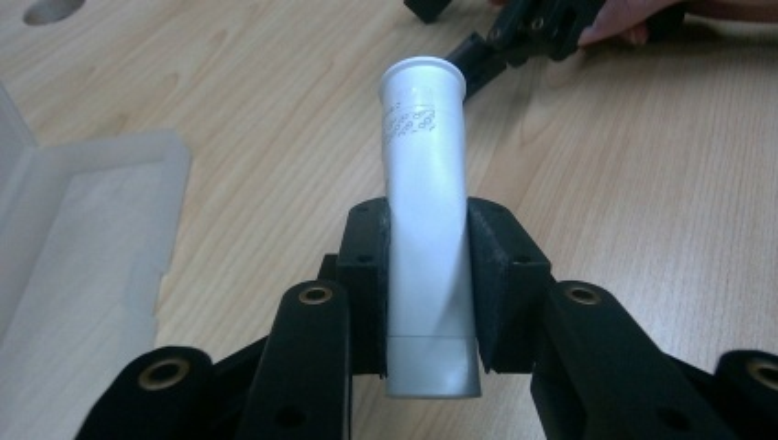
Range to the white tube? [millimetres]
96
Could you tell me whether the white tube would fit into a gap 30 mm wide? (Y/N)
Y
